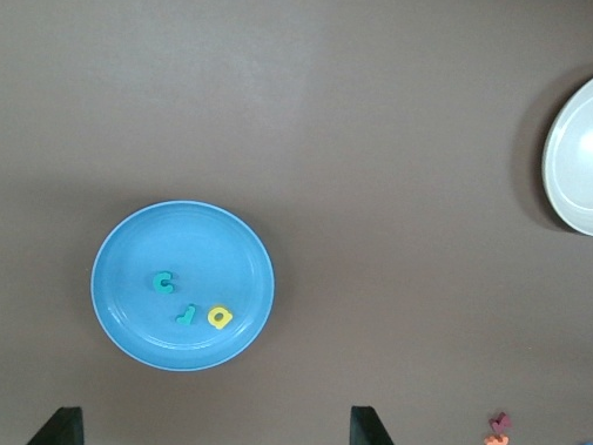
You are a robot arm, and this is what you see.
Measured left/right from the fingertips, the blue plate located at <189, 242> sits 5.4 centimeters to the left.
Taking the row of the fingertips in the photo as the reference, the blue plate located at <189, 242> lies above it.
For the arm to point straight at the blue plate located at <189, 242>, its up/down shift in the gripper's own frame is 3.5 centimeters up.
